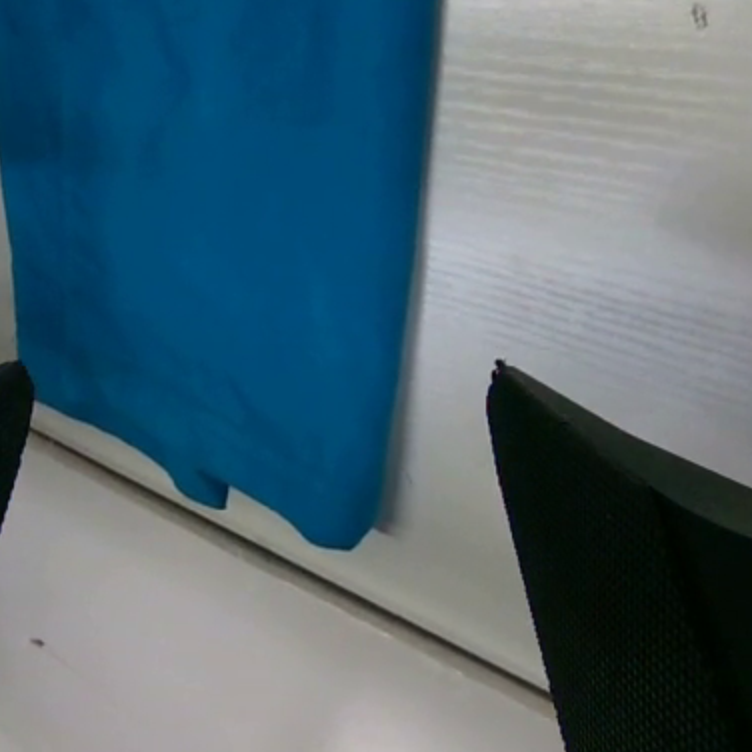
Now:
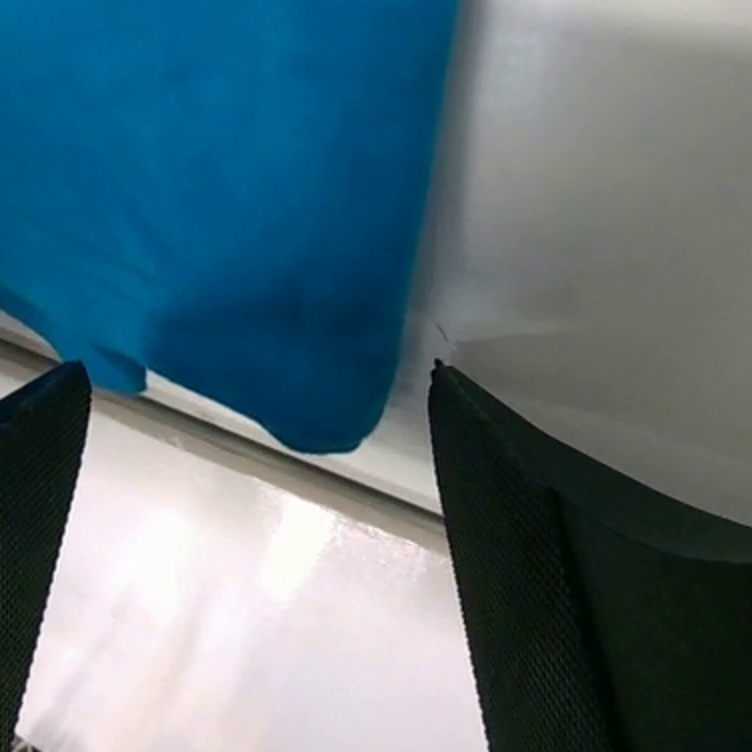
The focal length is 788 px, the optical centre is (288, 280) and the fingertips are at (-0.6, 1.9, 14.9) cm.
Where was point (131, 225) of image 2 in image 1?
[233, 392]
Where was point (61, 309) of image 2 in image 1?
[178, 446]
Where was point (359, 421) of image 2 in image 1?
[358, 519]
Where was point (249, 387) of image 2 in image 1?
[286, 492]
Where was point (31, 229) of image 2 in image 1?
[170, 391]
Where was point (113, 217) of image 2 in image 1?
[223, 387]
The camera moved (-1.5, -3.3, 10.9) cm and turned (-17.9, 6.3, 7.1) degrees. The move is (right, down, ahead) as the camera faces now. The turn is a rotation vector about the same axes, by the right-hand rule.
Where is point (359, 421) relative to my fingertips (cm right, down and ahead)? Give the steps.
In image 1: (358, 519)
Lens distortion: small
Corrected for the turn = (358, 519) rotated by (17.9, -6.3, -7.1) degrees = (282, 261)
Shift in y = 261 − 421 = -160 px
Pixels from centre = 261 − 280 = -19 px
Depth = (focal length × move down − pixels from centre × move ahead) ÷ shift = (788 × (-3.3) − (-19) × 10.9) ÷ (-160) = (-2600.4 − (-207.1)) ÷ (-160) = -2393.3 ÷ (-160) = 15.0 cm
Right of the camera = (x − centre x) × depth ÷ focal length = (359 − 288) × 15.0 ÷ 788 = 1.4 cm
Down from the camera = (y − centre y) × depth ÷ focal length = (421 − 280) × 15.0 ÷ 788 = 2.7 cm
Offset = (right, down, depth) − fingertips = (1.4, 2.7, 15.0) − (-0.6, 1.9, 14.9) = (2.0, 0.8, 0.1) cm
If I closed now, would that point be between the fingertips? yes
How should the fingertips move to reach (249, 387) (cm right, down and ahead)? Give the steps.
In image 1: (286, 492)
Lens distortion: small
Corrected for the turn = (286, 492) rotated by (17.9, -6.3, -7.1) degrees = (211, 246)
Shift in y = 246 − 387 = -141 px
Pixels from centre = 246 − 280 = -34 px
Depth = (focal length × move down − pixels from centre × move ahead) ÷ shift = (788 × (-3.3) − (-34) × 10.9) ÷ (-141) = (-2600.4 − (-370.6)) ÷ (-141) = -2229.8 ÷ (-141) = 15.8 cm
Right of the camera = (x − centre x) × depth ÷ focal length = (249 − 288) × 15.8 ÷ 788 = -0.8 cm
Down from the camera = (y − centre y) × depth ÷ focal length = (387 − 280) × 15.8 ÷ 788 = 2.1 cm
Offset = (right, down, depth) − fingertips = (-0.8, 2.1, 15.8) − (-0.6, 1.9, 14.9) = (-0.2, 0.2, 0.9) cm
If I closed now, would that point be between the fingertips? yes
